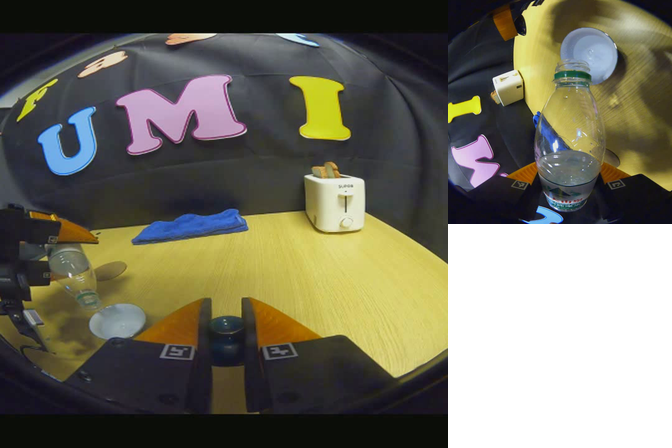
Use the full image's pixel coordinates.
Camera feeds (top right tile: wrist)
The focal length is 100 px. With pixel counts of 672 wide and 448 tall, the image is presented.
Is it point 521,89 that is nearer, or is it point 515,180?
point 515,180

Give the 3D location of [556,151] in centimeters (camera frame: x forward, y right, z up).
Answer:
(8.2, -0.4, -3.9)

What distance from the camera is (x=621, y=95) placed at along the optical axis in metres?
0.146

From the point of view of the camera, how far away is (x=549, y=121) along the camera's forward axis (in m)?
0.087

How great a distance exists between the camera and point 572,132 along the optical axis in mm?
81

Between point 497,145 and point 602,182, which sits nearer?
point 602,182

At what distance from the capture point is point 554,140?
0.083 metres

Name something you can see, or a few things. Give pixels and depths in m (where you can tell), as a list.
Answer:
- thin disc [612, 158]
- table [662, 78]
- water bottle [570, 130]
- open teacup [592, 52]
- white toaster [508, 87]: 0.452 m
- blue cloth [548, 130]: 0.086 m

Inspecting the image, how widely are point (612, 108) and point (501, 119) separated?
0.546 m

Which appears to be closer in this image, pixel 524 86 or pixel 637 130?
pixel 637 130

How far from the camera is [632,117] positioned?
0.144 meters

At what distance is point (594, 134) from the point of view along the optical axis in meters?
0.082

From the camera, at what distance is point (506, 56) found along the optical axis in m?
0.536

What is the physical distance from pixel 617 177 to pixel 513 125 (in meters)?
0.541

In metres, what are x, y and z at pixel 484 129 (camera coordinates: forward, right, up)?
(0.421, -0.416, -0.104)

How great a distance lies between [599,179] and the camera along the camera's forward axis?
0.256 feet

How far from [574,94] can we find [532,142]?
1.523 ft

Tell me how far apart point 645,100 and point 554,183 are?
0.174 m
